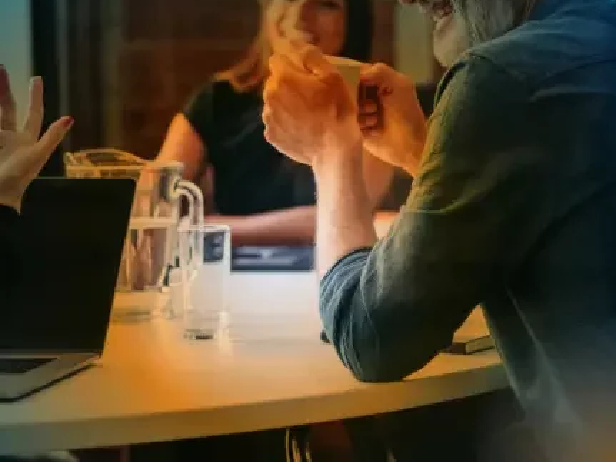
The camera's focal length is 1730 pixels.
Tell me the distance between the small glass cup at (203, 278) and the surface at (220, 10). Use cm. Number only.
43
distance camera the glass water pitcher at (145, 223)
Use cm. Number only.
215
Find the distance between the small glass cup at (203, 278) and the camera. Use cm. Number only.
199
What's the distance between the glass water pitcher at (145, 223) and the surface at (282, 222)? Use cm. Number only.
21
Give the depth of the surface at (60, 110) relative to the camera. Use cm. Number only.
226
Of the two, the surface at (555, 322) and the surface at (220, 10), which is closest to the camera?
surface at (555, 322)
